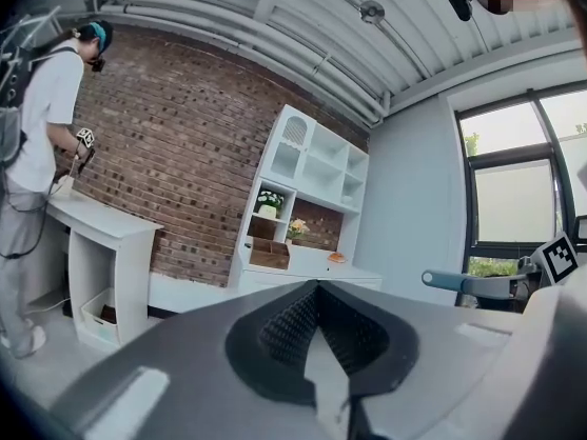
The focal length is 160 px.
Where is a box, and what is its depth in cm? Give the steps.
Position in the image: (262, 255)
Edge pixels: (252, 250), (289, 258)
Apparent size = √((289 − 252)² + (258 − 250)²) = 38 px
Physical size ≈ 18.6 cm
Depth = focal length × physical size / apparent size = 160 × 18.6 / 38 = 78.3 cm
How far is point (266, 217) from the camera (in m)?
1.050
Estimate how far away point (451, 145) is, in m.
1.243
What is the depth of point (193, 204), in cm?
104.6
